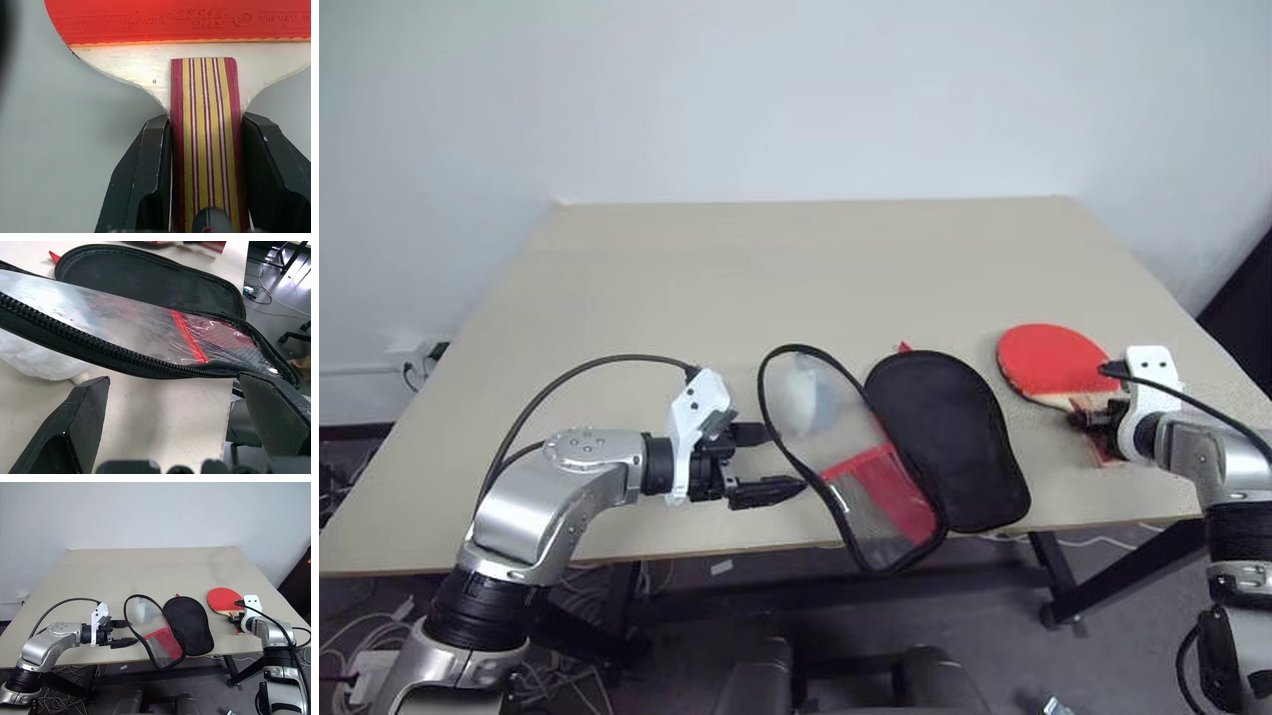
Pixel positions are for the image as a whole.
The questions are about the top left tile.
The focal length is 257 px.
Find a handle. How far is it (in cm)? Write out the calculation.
Pixel: (204, 132)
Opposite edges: (173, 153), (240, 152)
Size in pixels = sqrt((240 - 173)^2 + (153 - 152)^2) = 67 px
Real size: about 2.1 cm
Distance from the camera = focal length * real size / size in pixels = 257 * 2.1 / 67 = 8.1 cm
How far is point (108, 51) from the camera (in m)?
0.103
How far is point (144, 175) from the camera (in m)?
0.063
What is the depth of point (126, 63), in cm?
10.2
